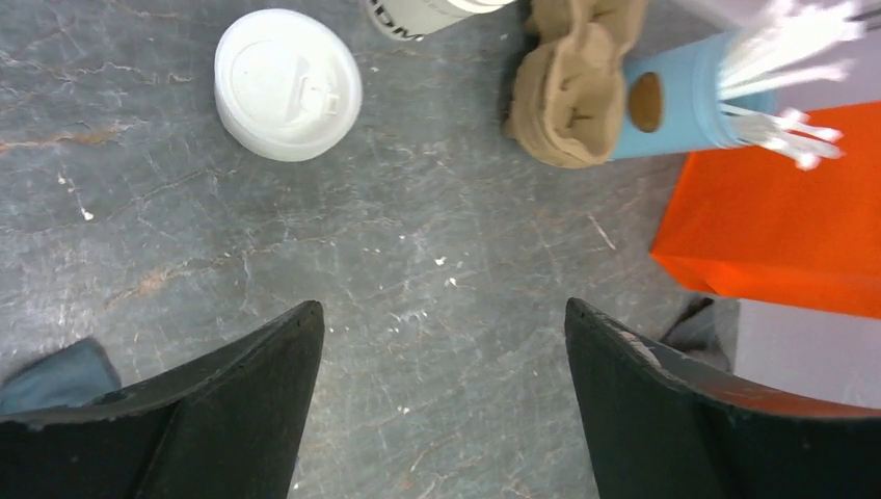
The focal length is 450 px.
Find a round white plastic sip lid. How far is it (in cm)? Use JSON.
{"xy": [286, 68], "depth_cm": 29.7}
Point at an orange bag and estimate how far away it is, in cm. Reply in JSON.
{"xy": [769, 234], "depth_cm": 50.2}
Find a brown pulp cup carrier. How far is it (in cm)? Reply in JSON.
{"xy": [570, 88], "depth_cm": 44.2}
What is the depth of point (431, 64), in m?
0.408
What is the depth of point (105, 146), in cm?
28.7
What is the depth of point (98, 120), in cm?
28.4
